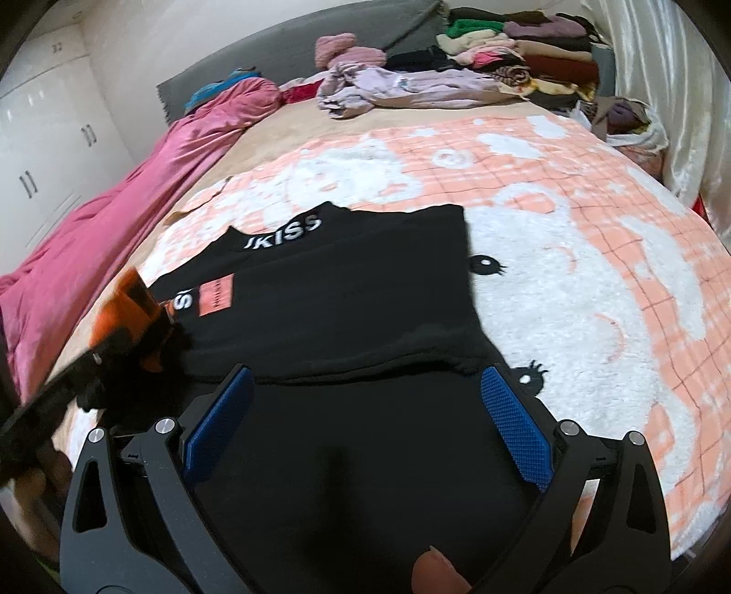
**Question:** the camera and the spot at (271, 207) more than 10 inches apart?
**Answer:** Yep

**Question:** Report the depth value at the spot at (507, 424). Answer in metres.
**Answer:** It's 0.083 metres away.

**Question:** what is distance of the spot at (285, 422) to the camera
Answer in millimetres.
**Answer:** About 170 millimetres from the camera.

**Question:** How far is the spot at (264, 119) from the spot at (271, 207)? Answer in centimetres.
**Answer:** I'd say 110.4 centimetres.

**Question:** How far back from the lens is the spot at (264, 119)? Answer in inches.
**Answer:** 45.4 inches.

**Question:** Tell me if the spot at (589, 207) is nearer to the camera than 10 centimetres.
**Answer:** Nope

